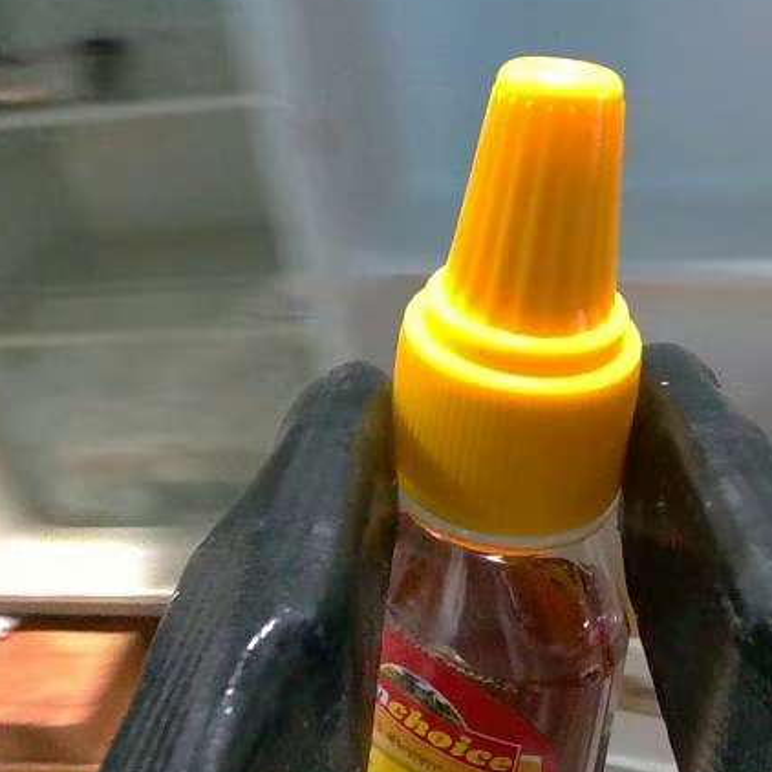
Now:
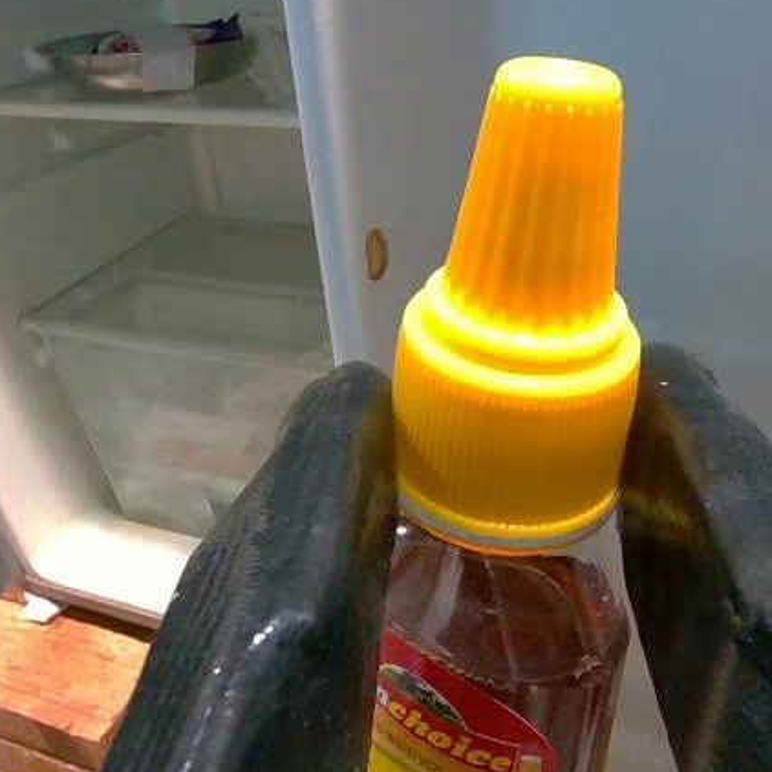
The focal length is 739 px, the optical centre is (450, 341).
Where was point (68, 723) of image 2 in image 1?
[39, 718]
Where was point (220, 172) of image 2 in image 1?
[100, 188]
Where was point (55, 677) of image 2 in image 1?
[19, 683]
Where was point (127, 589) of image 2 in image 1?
[79, 584]
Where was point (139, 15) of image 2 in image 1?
[2, 42]
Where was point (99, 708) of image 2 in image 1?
[69, 698]
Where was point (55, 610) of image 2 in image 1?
[10, 623]
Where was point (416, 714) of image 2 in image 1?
moved
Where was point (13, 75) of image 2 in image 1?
out of view
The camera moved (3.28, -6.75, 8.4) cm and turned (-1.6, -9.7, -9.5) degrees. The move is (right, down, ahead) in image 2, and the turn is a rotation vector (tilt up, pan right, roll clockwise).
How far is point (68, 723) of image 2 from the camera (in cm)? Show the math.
Same point in image 1: (39, 718)
Lens distortion: small
Corrected for the turn = (39, 718) rotated by (1.6, 9.7, 9.5) degrees = (145, 608)
Disparity in y = 608 − 723 = -115 px
Pixels from centre = 608 − 341 = 267 px
Depth = (focal length × move down − pixels from centre × move ahead) ÷ disparity = (739 × (-6.75) − 267 × 8.4) ÷ (-115) = (-4988.25 − 2242.8) ÷ (-115) = -7231.05 ÷ (-115) = 62.9 cm
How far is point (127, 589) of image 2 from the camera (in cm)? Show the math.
Same point in image 1: (79, 584)
Lens distortion: small
Corrected for the turn = (79, 584) rotated by (1.6, 9.7, 9.5) degrees = (196, 496)
Disparity in y = 496 − 589 = -93 px
Pixels from centre = 496 − 341 = 155 px
Depth = (focal length × move down − pixels from centre × move ahead) ÷ disparity = (739 × (-6.75) − 155 × 8.4) ÷ (-93) = (-4988.25 − 1302) ÷ (-93) = -6290.25 ÷ (-93) = 67.6 cm
